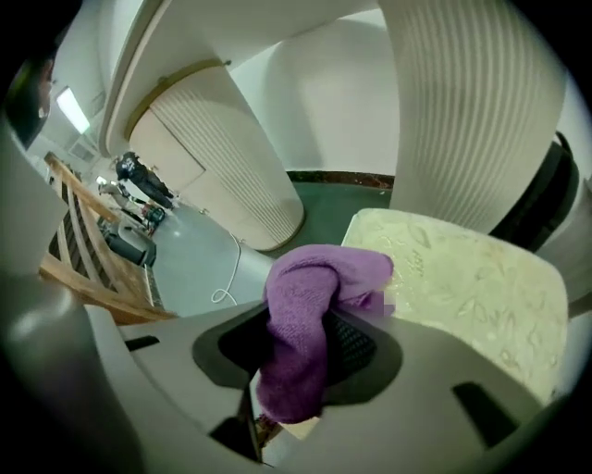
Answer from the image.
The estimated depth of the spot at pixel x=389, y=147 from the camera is 45.9 cm.
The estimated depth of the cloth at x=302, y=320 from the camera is 7.8 cm.
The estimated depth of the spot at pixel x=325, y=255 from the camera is 10.1 cm.
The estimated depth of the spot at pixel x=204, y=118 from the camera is 23.8 cm.
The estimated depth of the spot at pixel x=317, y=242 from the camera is 62.7 cm.
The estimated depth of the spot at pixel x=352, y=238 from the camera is 13.5 cm.
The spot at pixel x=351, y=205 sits 66.0 cm from the camera.
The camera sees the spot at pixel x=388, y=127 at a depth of 39.2 cm.
